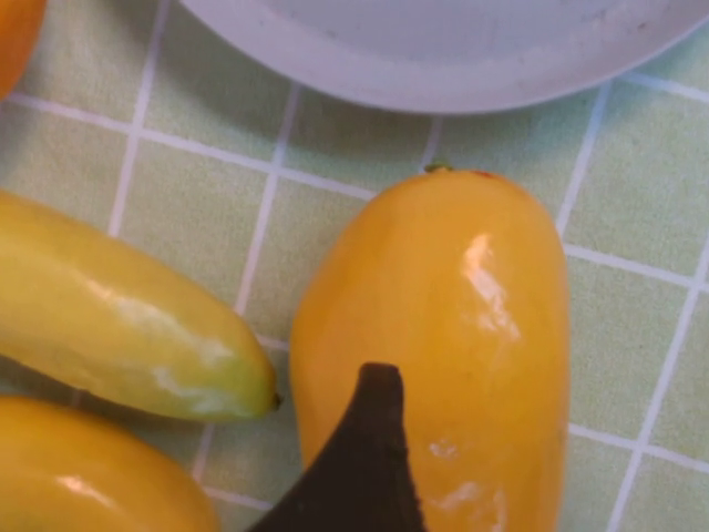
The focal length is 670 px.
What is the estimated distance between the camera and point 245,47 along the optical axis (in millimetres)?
176

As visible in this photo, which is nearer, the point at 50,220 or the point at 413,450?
the point at 413,450

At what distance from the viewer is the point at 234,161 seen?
0.627 feet

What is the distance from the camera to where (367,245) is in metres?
0.151

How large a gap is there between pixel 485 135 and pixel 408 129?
21mm

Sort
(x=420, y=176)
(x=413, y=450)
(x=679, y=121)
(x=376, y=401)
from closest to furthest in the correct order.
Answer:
(x=376, y=401) → (x=413, y=450) → (x=420, y=176) → (x=679, y=121)

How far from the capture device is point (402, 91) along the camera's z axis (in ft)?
0.570

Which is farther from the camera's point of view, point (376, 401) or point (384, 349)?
point (384, 349)

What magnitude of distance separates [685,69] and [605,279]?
5.9cm

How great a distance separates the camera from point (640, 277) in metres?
0.187

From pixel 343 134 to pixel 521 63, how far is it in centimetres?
5.0

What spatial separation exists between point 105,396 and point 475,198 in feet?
0.337

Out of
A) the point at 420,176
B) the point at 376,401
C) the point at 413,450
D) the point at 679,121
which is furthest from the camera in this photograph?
the point at 679,121

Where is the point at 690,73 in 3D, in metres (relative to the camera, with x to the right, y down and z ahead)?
(0.090, -0.053, 0.179)

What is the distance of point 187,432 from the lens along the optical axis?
0.664ft

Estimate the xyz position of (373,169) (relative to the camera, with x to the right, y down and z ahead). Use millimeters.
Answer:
(7, -30, 188)

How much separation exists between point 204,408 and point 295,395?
2.4 cm

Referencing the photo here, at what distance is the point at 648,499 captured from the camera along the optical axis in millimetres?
195

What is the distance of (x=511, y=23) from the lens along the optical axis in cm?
17.9

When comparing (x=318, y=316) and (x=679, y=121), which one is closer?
(x=318, y=316)

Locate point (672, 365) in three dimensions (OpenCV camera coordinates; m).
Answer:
(0.090, 0.025, 0.189)

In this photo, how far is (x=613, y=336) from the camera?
0.621ft
